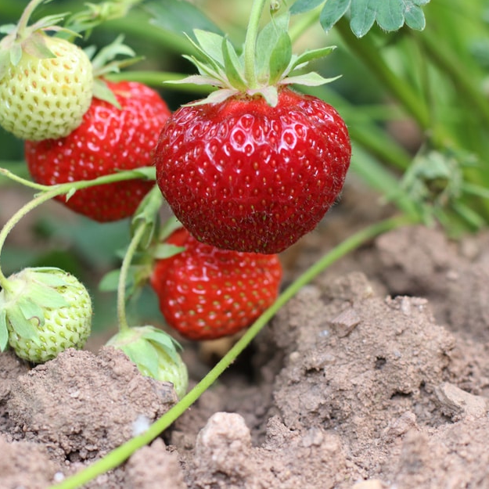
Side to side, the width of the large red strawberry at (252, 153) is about 3.7cm.
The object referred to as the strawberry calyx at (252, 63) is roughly 3.3cm long.
